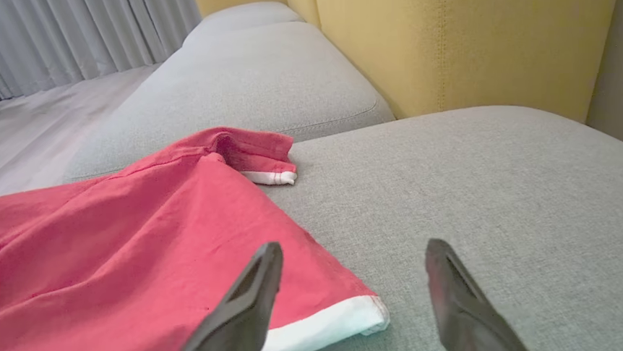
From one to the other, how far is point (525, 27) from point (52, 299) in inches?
23.45

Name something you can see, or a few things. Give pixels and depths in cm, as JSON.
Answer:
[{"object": "red shorts", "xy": [102, 274], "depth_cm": 20.9}]

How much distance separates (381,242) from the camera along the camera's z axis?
0.743 feet

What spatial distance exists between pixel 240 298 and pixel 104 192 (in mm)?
209

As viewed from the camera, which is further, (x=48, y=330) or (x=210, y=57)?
(x=210, y=57)

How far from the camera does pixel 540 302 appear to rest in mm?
167

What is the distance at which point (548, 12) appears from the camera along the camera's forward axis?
48.8cm

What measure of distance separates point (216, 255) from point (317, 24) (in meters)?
1.475

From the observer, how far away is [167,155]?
0.922ft

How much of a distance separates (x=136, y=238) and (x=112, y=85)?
10.153 feet

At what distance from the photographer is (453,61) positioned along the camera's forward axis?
0.524 meters

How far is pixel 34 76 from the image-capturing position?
331.7 cm

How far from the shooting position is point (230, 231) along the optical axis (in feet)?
0.726

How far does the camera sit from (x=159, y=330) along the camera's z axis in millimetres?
174

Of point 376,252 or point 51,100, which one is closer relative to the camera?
point 376,252

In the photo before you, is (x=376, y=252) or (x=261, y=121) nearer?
(x=376, y=252)

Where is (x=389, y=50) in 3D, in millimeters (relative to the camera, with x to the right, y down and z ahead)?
(141, -224, 666)

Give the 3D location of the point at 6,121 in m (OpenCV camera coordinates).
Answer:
(-2.062, -0.358, 2.628)
